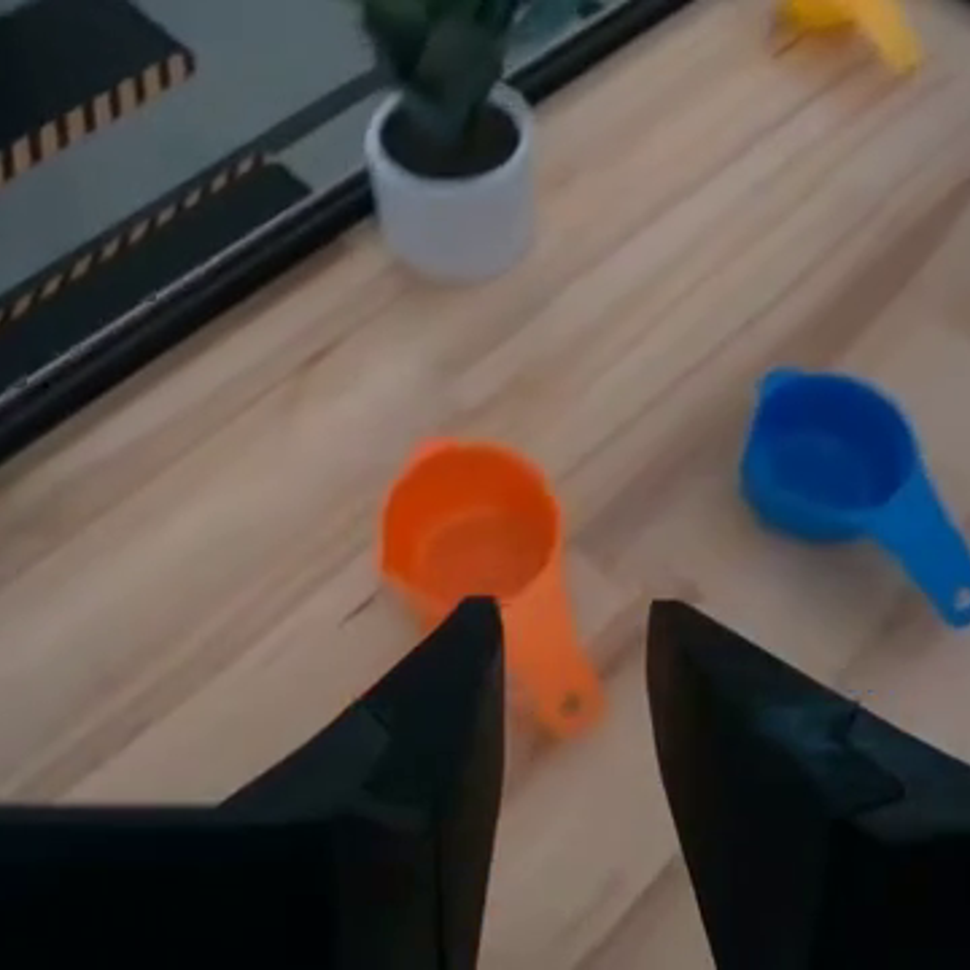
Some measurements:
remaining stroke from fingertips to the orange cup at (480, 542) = 0.298m
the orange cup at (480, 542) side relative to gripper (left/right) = Left
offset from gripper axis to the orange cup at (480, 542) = Left: 0.024m, then down: 0.114m
